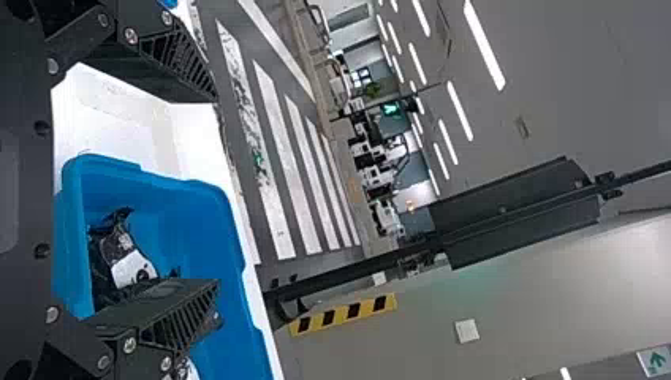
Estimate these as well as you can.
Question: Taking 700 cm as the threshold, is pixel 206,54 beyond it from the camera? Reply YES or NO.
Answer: NO.

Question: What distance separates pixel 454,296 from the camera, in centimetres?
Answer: Somewhere near 223.0 cm.

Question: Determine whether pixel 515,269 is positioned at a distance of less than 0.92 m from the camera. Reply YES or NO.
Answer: NO.

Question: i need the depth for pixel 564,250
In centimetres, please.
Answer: It's roughly 211.7 cm from the lens.

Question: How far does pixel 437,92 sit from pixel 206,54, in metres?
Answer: 5.216 m

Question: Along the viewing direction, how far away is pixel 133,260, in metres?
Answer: About 0.337 m.

